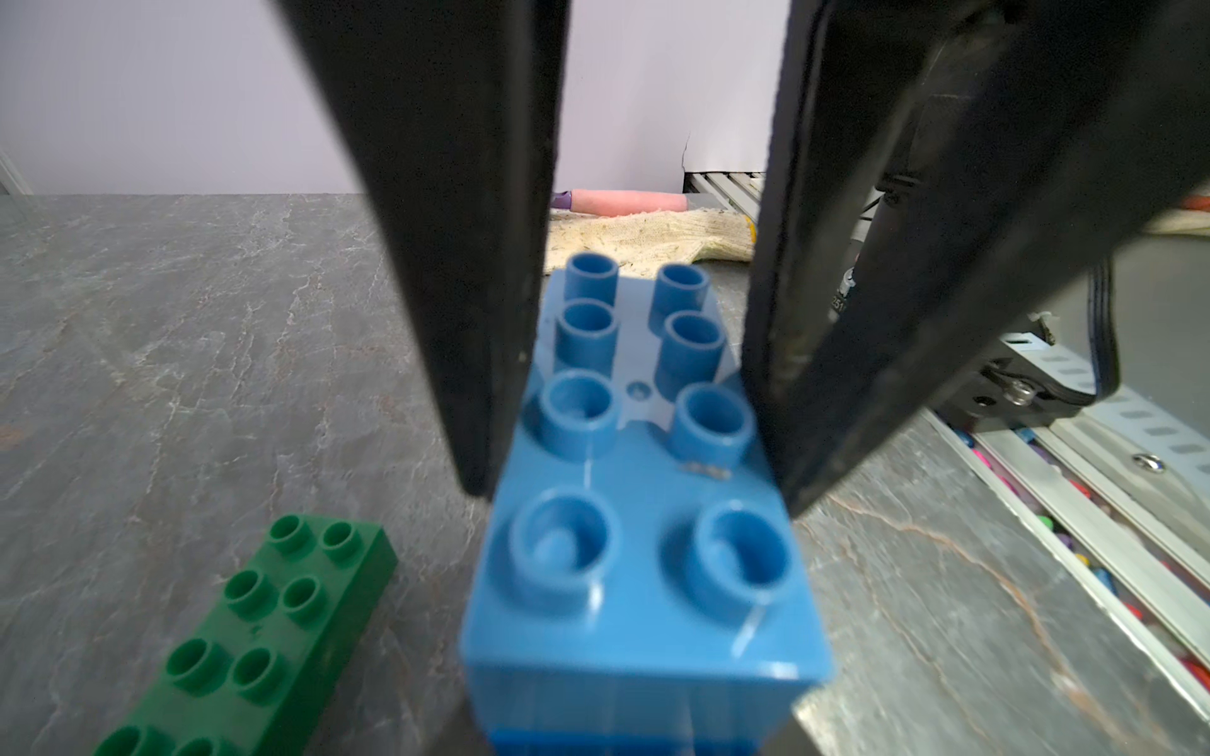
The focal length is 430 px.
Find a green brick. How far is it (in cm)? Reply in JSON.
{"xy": [237, 697], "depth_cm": 9.7}
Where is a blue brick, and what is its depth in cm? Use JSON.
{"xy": [645, 639], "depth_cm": 4.5}
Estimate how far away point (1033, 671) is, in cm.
12.4
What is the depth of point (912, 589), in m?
0.141
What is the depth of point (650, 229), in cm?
33.0
